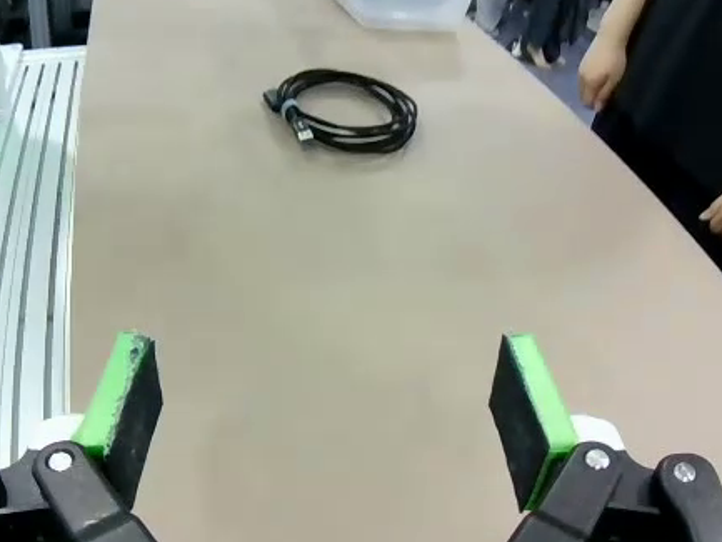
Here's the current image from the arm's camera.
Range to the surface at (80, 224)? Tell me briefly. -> 44 cm or so.
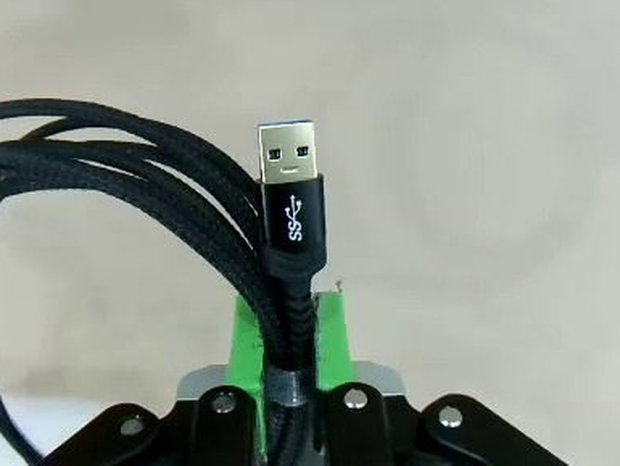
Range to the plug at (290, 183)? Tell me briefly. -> 12 cm or so.
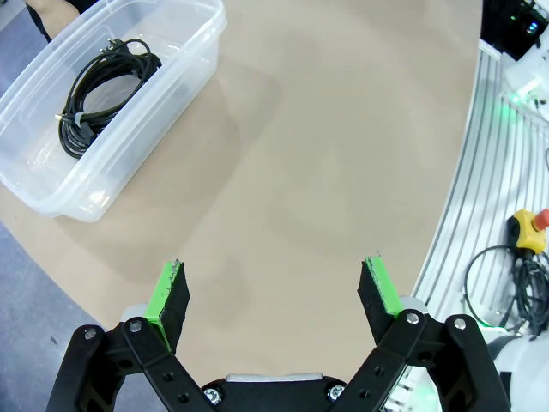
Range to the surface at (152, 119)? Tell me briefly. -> 33 cm or so.
